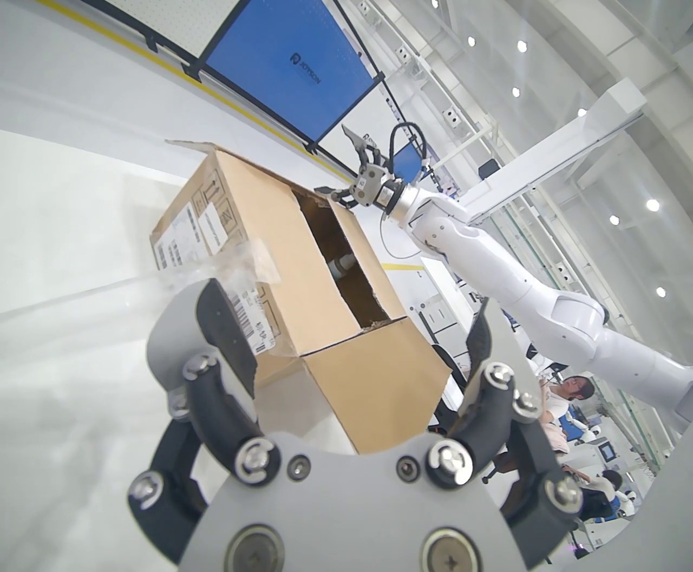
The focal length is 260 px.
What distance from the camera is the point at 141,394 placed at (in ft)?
0.80

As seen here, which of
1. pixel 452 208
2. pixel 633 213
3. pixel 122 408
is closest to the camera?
pixel 122 408

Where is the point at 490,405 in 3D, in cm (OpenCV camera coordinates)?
(3.8, 3.4, 7.1)

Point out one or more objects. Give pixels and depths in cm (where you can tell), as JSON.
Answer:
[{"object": "box", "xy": [254, 216], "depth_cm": 26.3}, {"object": "clear label pouch", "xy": [237, 270]}]

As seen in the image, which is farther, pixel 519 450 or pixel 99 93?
pixel 99 93

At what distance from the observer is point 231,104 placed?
2071 millimetres

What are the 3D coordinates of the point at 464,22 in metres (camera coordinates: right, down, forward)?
(2.315, -5.535, 5.010)

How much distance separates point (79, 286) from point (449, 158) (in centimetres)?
679.7

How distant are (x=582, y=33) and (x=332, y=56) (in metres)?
4.68

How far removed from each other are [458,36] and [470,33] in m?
0.27

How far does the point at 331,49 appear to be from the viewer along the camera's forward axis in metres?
2.14

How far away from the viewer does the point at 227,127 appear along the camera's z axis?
188.7cm

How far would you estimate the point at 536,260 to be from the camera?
20.261 feet

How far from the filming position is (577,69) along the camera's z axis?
413.2 centimetres

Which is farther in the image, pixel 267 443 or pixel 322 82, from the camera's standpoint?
pixel 322 82

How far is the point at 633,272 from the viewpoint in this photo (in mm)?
5189

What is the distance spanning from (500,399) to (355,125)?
358.3cm

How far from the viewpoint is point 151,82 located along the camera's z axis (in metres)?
1.43
